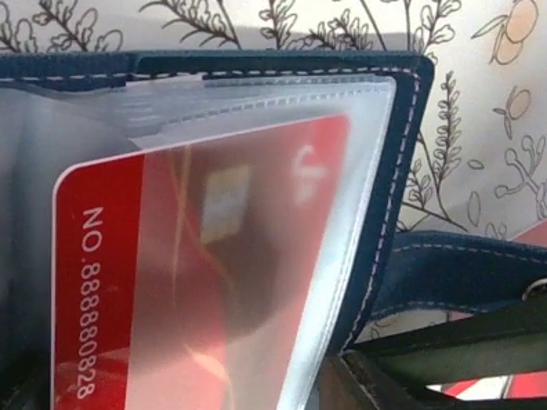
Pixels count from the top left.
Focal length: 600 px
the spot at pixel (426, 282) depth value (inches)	5.6
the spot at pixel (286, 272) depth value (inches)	4.1
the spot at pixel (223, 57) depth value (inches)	3.4
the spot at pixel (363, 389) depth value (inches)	3.1
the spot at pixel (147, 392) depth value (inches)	3.6
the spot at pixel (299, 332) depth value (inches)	4.6
